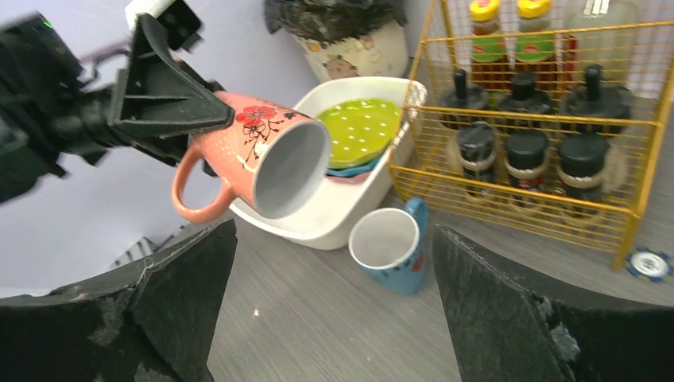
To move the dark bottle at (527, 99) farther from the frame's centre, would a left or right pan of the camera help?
left
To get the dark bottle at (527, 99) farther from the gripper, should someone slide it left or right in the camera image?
right
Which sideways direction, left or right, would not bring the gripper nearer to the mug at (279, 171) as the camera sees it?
right
